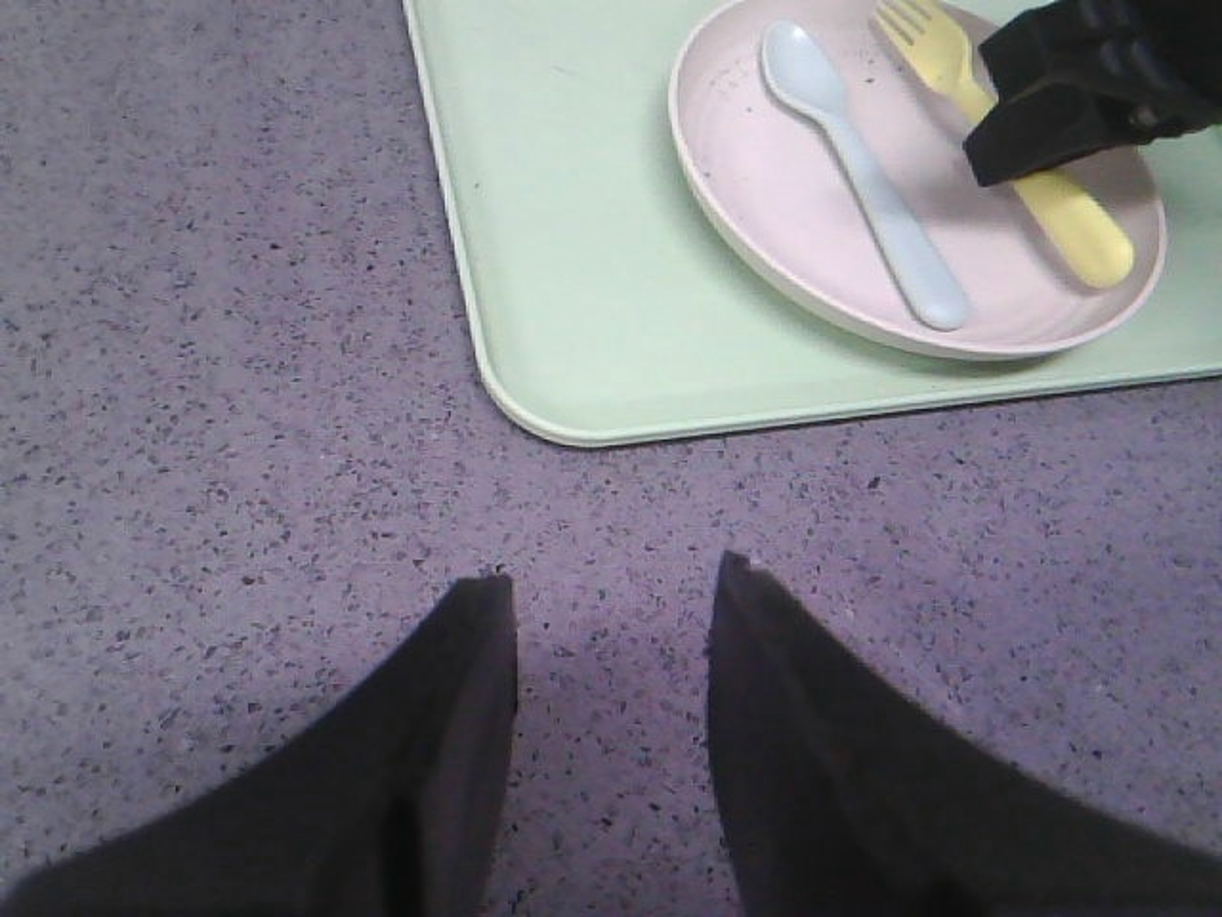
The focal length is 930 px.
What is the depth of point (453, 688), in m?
0.086
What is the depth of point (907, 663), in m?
0.277
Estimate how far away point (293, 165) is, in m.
0.334
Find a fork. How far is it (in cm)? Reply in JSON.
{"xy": [936, 46], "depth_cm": 40.0}
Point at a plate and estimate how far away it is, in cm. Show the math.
Pixel: (766, 180)
Opposite edges: (674, 67), (1129, 317)
Span in the image = sqrt((1129 - 674)^2 + (317 - 67)^2) = 519 px
Physical span: about 18.8 cm
Distance = focal length * physical span / span in the image = 930 * 18.8 / 519 = 33.7 cm
